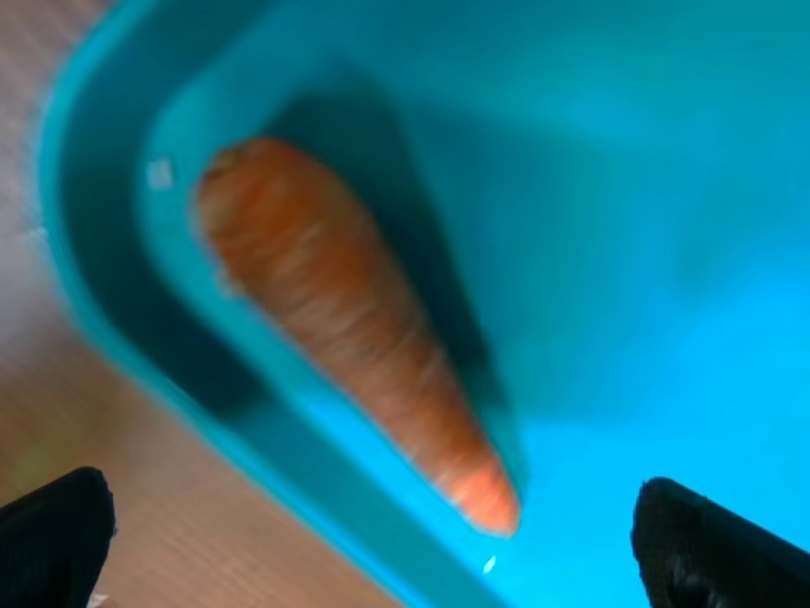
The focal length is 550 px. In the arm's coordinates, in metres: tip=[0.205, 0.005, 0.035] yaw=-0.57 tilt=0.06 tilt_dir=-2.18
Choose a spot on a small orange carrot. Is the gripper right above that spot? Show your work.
Small orange carrot: at (289, 228)
Going straight down, the gripper lands at: (370, 419)
Offset right in the image: about -0.014 m
Offset up in the image: about 0.044 m
Image right, in the arm's axes = (cos(yaw), sin(yaw)) = (cos(-0.57), sin(-0.57)) = (0.842, -0.540)
Image up, in the arm's axes = (-sin(yaw), cos(yaw)) = (0.540, 0.842)
Move = offset right * image right + offset up * image up = -0.014 * (0.842, -0.540) + 0.044 * (0.540, 0.842) = (0.012, 0.045) m
New position = tip + move = (0.205, 0.005) + (0.012, 0.045) = (0.217, 0.050) m
Length of the move = sqrt(0.012^2 + 0.045^2) = 0.047 m
Lined up (within 0.02 m)? 0.047 >= 0.02, so no
